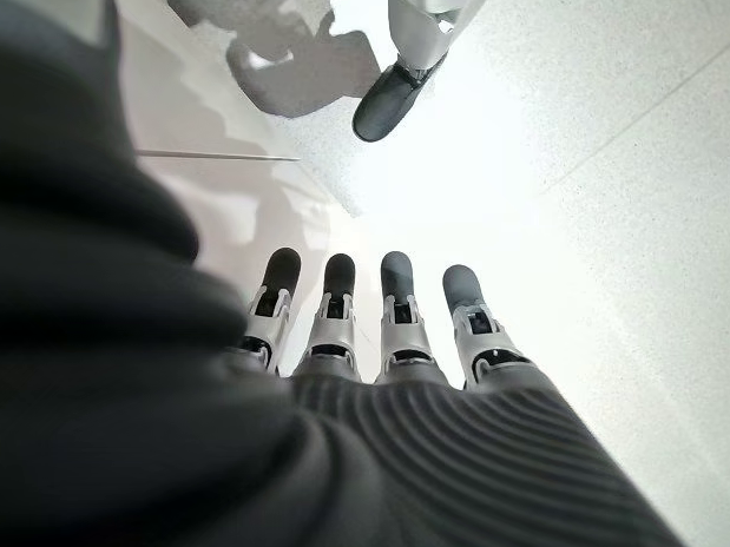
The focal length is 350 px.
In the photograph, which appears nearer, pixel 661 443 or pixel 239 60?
pixel 239 60

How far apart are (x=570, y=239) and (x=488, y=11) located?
36.8cm

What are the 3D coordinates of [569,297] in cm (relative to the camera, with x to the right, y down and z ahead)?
(35.3, 4.2, 63.9)

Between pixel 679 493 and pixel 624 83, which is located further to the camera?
pixel 679 493

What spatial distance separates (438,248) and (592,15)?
38.1 cm

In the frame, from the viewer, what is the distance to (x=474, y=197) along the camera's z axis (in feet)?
1.92

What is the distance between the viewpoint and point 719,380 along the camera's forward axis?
672 millimetres

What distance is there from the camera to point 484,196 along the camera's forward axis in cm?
58.5

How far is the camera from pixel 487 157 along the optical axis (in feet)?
1.85

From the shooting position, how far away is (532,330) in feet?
2.17

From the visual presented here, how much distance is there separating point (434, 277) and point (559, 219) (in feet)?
0.71

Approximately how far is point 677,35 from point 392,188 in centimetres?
43.8

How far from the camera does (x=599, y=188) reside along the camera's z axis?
57.7 cm

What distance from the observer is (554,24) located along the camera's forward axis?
0.50 m

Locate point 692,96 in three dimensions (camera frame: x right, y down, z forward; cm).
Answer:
(46.9, -25.4, 52.4)

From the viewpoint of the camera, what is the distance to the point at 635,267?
0.62 metres

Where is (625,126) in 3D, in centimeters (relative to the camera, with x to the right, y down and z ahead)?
(38.4, -21.7, 54.5)

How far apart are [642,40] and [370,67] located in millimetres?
376

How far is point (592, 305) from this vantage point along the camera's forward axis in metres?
0.64

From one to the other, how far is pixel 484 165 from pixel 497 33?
18.0 cm

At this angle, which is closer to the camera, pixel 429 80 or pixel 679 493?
pixel 429 80
